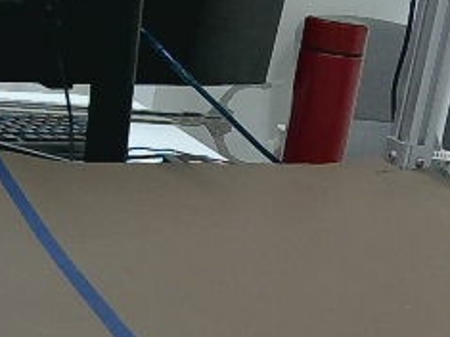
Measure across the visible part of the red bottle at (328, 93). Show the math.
True span ≈ 5.9 cm
Opposite edges: (294, 88), (355, 98)
Span in pixels = sqrt((355 - 294)^2 + (98 - 88)^2) = 62 px
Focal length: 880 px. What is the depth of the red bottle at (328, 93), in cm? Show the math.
Depth = focal length * true span / span in pixels = 880 * 5.9 / 62 = 83.7 cm
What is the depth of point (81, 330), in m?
0.42
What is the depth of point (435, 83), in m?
0.79
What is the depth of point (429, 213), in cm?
69.2
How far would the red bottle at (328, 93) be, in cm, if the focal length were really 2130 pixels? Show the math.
Depth = focal length * true span / span in pixels = 2130 * 5.9 / 62 = 202.7 cm
